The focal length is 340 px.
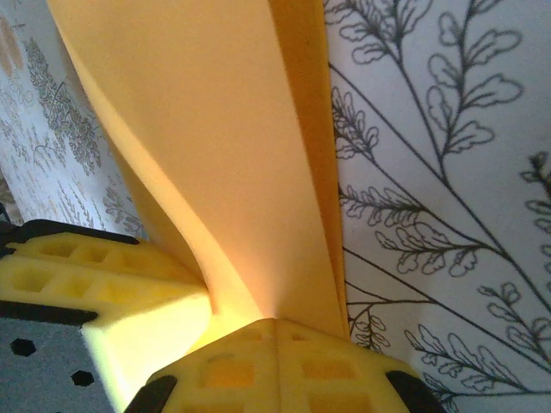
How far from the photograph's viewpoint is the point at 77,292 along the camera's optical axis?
0.325ft

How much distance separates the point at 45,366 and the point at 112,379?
0.056ft

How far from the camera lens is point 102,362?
90 mm

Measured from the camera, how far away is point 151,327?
0.10 meters

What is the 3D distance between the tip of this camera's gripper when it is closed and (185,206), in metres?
0.05

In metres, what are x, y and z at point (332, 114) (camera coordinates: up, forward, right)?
(0.015, 0.056, 0.009)

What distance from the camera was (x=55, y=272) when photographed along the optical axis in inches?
3.96

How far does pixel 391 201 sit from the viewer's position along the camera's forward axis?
5.4 cm

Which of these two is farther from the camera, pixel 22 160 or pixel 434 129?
pixel 22 160

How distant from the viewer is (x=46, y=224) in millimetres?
123

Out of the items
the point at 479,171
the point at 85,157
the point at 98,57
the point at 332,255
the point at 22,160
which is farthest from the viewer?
the point at 22,160

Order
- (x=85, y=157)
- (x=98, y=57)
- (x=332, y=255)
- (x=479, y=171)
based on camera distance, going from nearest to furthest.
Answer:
(x=479, y=171)
(x=332, y=255)
(x=98, y=57)
(x=85, y=157)

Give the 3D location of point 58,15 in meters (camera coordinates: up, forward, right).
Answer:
(0.066, 0.114, -0.075)

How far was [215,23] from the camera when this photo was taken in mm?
62

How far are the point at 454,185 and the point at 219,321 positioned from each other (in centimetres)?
9.4

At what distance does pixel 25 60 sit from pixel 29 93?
0.090ft

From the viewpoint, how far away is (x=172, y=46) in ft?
0.24

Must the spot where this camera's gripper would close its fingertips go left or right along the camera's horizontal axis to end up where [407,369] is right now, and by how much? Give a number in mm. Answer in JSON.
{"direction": "right", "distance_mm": 24}

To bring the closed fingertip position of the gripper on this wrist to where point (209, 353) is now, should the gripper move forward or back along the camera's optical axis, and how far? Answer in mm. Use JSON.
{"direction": "back", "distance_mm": 23}

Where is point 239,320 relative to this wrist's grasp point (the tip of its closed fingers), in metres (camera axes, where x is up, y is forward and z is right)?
(-0.001, 0.014, -0.013)

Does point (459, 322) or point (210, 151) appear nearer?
point (459, 322)

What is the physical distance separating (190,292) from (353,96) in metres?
0.09

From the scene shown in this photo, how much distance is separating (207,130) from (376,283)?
49 mm

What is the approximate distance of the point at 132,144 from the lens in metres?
0.11

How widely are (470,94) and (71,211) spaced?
27.1 centimetres

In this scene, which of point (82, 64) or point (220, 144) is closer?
point (220, 144)

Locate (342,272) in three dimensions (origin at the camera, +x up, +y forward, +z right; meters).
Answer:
(-0.013, 0.068, 0.013)
